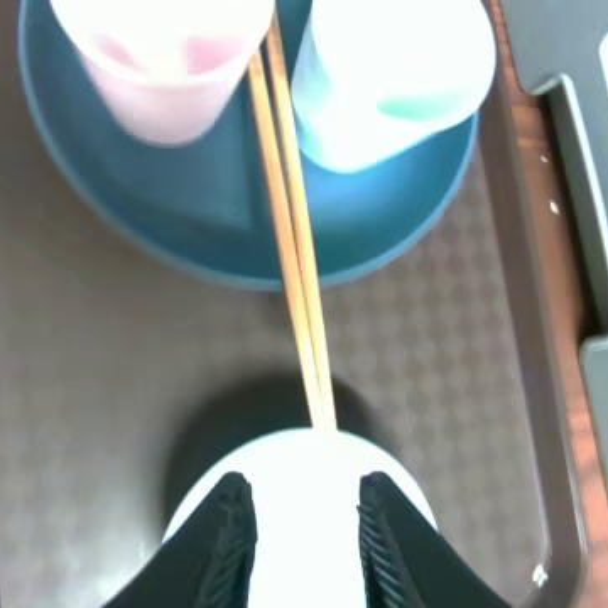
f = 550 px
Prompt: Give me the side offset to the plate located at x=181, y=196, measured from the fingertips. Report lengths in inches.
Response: left: 2.2

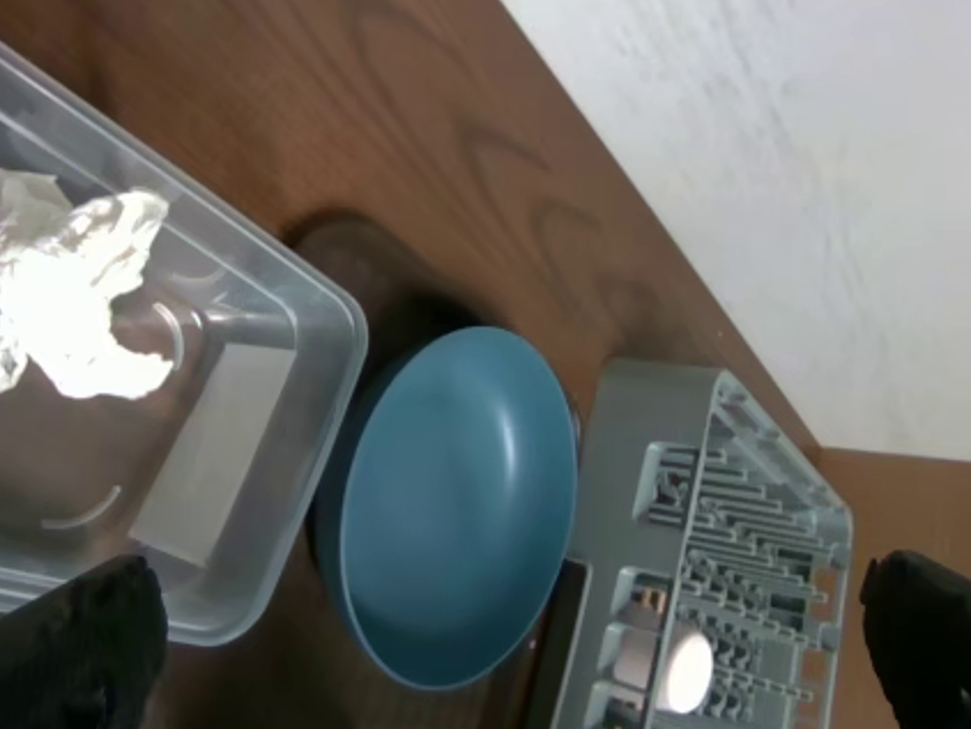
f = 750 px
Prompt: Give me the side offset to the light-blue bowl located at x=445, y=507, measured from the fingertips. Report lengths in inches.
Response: left: 1.6

